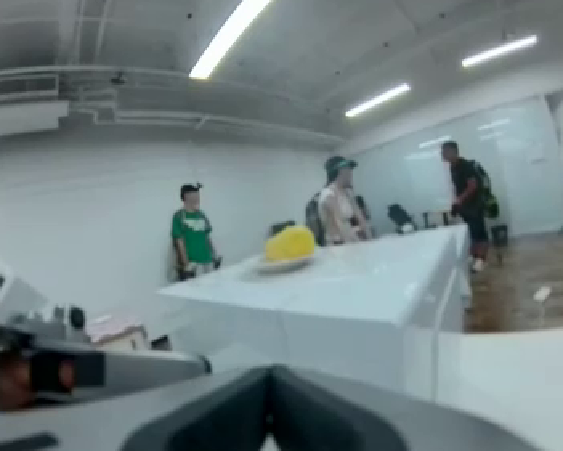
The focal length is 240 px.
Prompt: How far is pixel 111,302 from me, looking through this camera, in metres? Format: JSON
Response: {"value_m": 2.40}

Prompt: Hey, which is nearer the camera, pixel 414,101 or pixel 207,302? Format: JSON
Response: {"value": "pixel 207,302"}

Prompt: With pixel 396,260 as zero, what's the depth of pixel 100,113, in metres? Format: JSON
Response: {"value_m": 2.21}

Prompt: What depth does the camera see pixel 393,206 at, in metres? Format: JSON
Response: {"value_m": 4.62}

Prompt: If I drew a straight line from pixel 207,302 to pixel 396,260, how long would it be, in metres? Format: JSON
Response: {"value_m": 0.23}

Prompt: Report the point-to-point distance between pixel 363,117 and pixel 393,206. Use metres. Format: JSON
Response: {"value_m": 2.30}

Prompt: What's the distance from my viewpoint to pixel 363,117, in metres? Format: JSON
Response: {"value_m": 5.40}

